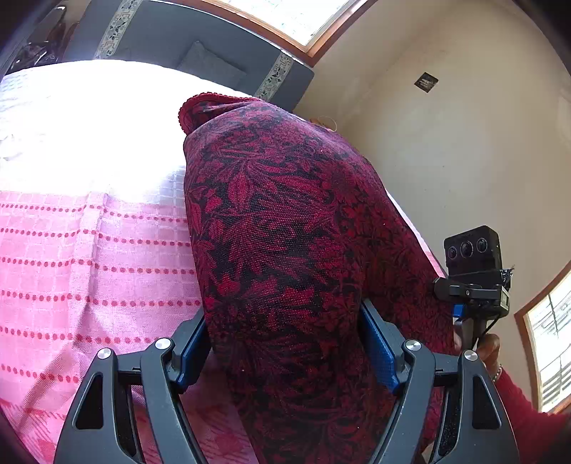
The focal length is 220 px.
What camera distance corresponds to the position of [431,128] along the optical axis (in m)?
1.190

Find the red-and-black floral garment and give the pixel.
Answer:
(278,214)

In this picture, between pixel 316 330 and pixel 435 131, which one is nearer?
pixel 316 330

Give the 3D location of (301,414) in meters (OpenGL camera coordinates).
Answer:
(0.006, -0.077, -0.077)

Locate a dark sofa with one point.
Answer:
[200, 39]

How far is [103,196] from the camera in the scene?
0.104 m

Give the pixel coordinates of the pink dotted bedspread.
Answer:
[89, 268]

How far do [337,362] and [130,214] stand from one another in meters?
0.142

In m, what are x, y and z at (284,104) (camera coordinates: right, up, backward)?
(-0.014, 0.923, -1.271)

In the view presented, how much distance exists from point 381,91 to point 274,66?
99.4 centimetres

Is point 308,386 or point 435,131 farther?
point 435,131

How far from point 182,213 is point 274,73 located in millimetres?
1364

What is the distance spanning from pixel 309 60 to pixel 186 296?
1773mm

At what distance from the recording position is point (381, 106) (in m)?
1.459

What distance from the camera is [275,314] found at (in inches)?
3.08

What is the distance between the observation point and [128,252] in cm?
9.9

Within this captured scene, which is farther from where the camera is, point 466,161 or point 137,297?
point 466,161

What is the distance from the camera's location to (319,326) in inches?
3.19

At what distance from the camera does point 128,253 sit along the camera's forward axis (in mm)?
98

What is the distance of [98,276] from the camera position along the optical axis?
8.0 cm
